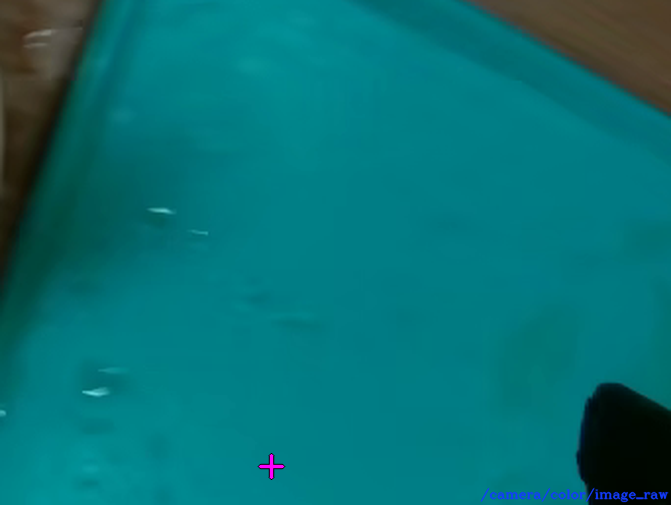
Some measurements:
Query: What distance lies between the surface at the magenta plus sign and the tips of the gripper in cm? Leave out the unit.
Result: 20.2
